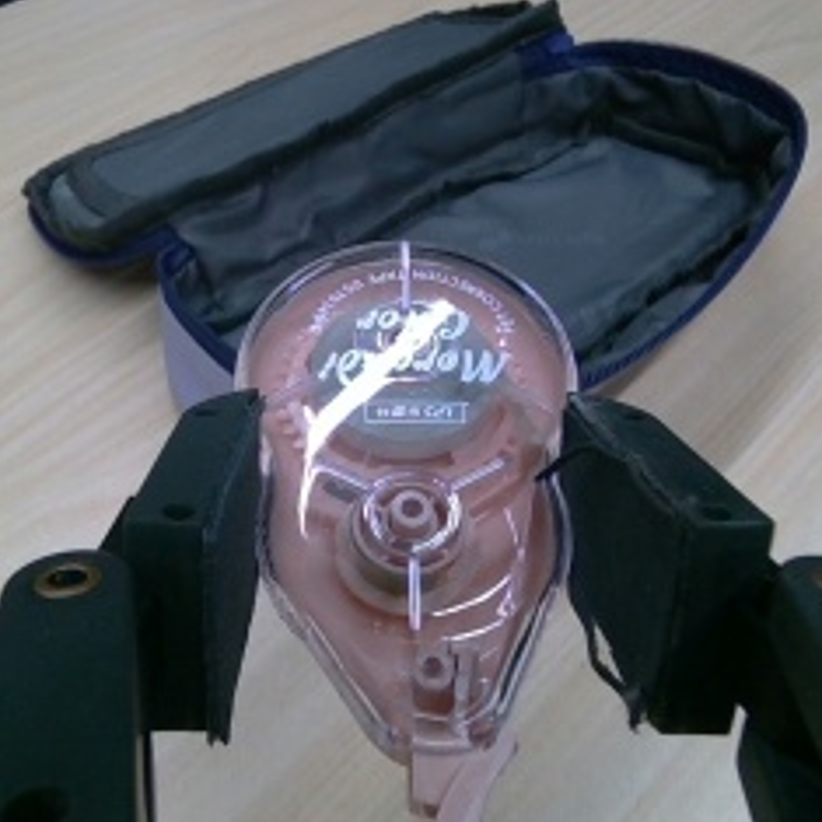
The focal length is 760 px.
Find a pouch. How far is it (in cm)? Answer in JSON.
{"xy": [589, 162], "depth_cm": 29.5}
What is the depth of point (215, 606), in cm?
7.3
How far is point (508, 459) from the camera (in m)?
0.099
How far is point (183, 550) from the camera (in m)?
0.071
